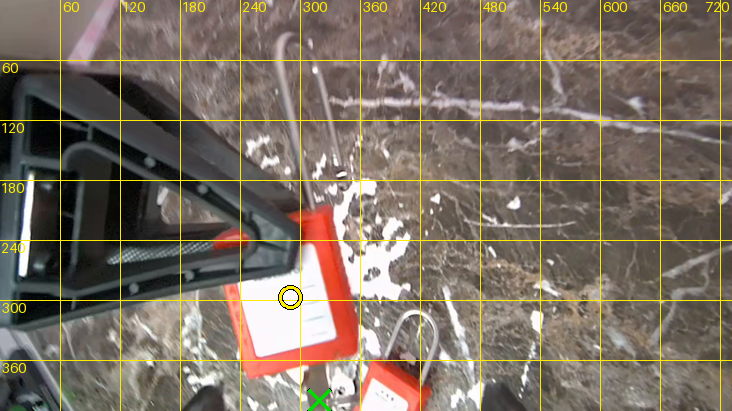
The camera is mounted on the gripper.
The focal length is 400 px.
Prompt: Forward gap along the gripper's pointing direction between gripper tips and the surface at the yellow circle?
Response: 3.7 centimetres

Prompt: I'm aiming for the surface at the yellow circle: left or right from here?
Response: left

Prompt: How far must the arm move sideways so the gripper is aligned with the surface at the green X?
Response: 1.9 centimetres left

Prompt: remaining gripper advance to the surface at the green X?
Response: 12.9 centimetres

